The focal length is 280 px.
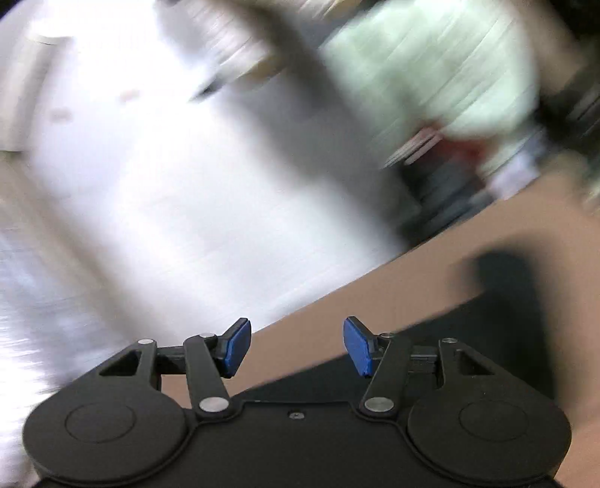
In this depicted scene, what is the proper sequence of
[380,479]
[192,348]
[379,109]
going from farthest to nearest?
[379,109] > [192,348] > [380,479]

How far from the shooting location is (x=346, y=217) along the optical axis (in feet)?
2.484

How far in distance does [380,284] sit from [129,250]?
692mm

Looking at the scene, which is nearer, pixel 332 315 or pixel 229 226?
pixel 332 315

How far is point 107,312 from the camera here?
88.3 centimetres

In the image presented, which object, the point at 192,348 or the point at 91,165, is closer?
the point at 192,348

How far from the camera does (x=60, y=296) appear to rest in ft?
3.296

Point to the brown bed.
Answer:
[413, 285]

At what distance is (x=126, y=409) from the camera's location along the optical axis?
0.049 meters

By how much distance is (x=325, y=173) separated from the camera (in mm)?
709

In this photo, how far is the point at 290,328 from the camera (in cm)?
36.3

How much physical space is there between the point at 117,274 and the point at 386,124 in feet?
2.980

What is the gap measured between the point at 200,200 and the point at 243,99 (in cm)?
29.1

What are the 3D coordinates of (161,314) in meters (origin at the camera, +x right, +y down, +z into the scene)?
(-0.407, 0.160, 0.773)

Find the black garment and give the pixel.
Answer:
(506, 308)

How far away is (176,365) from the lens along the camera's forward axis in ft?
0.292

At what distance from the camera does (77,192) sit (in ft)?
2.180

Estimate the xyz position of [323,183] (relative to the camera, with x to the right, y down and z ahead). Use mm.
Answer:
(77, -208, 722)

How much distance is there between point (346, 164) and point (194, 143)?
0.387 meters
